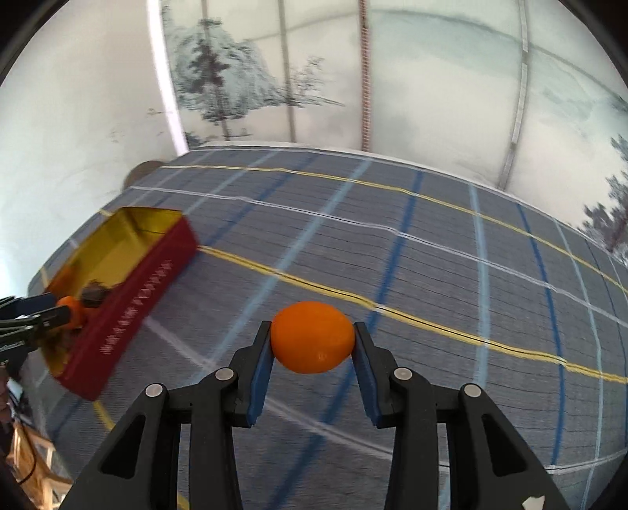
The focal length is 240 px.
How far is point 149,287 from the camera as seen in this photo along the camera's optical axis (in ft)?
0.669

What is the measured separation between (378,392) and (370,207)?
10.63 inches

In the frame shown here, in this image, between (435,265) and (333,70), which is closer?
(435,265)

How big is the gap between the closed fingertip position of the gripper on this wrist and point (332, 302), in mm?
78

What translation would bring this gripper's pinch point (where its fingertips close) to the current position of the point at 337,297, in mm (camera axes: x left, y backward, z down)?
(-22, -79, -9)

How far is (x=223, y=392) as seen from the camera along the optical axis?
2.64 inches

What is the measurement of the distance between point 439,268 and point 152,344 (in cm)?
29.1

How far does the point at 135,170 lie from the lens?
4.028ft

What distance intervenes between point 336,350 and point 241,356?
39 mm

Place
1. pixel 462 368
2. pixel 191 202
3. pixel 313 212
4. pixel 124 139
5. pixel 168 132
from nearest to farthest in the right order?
pixel 462 368
pixel 313 212
pixel 191 202
pixel 124 139
pixel 168 132

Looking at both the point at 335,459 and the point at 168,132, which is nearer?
the point at 335,459

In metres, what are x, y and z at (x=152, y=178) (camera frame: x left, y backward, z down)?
(0.408, -0.491, -0.224)

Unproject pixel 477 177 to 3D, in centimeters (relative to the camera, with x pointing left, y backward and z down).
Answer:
(-53.8, -60.4, -28.6)

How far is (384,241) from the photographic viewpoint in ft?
0.840

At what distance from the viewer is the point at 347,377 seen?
0.517 feet

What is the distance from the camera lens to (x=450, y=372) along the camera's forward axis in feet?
0.488

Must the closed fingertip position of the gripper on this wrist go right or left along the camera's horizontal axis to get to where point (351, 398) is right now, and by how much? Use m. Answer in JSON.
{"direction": "right", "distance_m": 0.027}

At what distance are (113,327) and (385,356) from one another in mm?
225

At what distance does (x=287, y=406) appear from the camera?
0.145 meters

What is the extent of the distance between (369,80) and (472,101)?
327 mm

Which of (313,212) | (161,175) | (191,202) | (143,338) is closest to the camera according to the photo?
(143,338)

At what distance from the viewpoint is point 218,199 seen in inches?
13.94

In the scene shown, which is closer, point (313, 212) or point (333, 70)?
point (313, 212)

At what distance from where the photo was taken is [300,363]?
3.84 inches

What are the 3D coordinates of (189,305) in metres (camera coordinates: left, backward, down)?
(0.118, -0.211, 0.038)

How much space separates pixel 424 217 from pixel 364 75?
0.616 m

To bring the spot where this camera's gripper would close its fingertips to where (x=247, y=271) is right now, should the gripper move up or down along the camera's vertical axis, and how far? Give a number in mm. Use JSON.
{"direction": "up", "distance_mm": 31}
